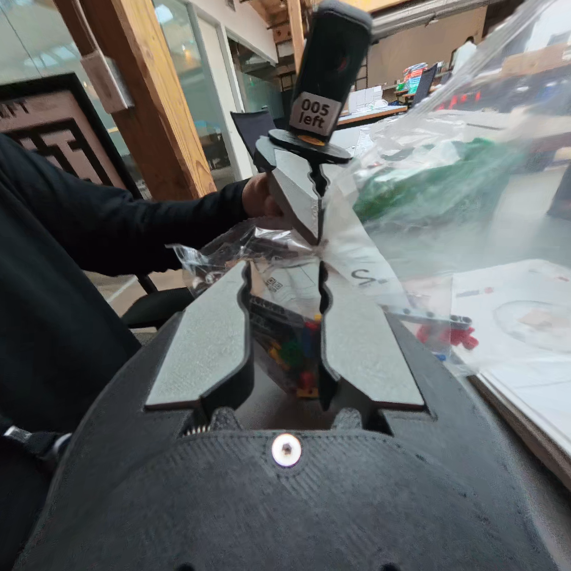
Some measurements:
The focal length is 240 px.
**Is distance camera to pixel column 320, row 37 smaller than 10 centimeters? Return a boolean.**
False

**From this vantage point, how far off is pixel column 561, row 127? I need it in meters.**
Pixel column 561, row 127 sits 0.115 meters from the camera.

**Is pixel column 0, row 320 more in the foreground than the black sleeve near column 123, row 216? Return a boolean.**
True

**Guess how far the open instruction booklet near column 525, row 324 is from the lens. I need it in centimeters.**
The open instruction booklet near column 525, row 324 has a depth from the camera of 25.4 centimeters.

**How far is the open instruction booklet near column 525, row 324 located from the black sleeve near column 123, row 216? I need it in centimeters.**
The vector from the open instruction booklet near column 525, row 324 to the black sleeve near column 123, row 216 has a length of 49.8 centimeters.

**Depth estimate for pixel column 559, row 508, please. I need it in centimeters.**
The distance from the camera to pixel column 559, row 508 is 15.2 centimeters.

